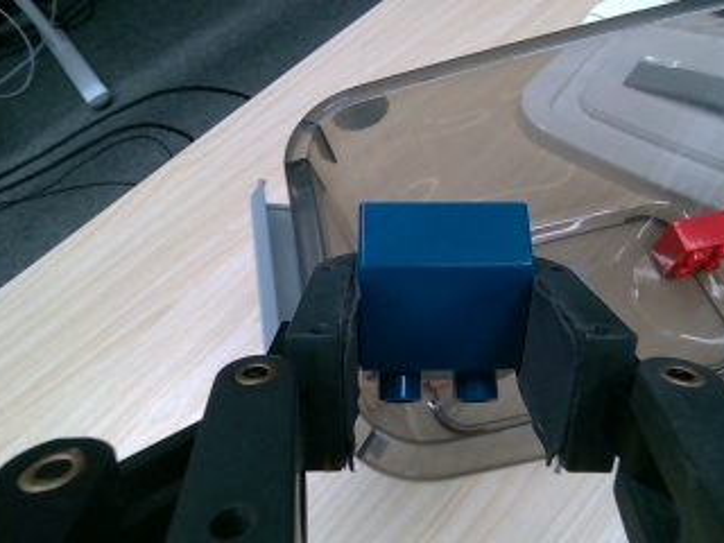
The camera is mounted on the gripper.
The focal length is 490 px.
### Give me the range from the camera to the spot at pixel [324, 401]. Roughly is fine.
3 inches

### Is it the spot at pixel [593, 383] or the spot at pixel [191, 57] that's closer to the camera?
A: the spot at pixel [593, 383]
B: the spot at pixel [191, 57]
A

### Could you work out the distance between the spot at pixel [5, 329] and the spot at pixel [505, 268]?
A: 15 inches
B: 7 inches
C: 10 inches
A

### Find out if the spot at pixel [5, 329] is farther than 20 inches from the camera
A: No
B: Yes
A

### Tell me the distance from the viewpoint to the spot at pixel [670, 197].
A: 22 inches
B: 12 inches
B

